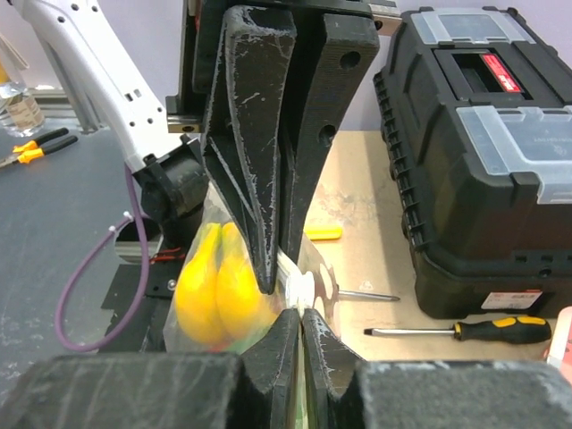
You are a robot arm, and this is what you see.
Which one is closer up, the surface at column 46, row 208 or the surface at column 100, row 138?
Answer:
The surface at column 46, row 208.
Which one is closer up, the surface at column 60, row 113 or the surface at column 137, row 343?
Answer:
The surface at column 137, row 343.
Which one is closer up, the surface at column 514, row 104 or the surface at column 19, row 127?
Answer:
The surface at column 514, row 104.
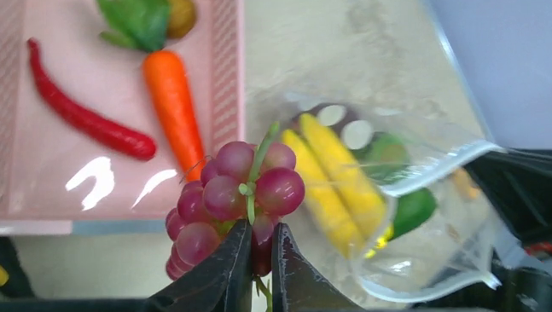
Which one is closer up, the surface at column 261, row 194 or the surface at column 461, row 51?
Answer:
The surface at column 261, row 194.
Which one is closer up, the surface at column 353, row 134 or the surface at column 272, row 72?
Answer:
The surface at column 353, row 134.
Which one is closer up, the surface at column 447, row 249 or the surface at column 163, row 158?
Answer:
The surface at column 163, row 158.
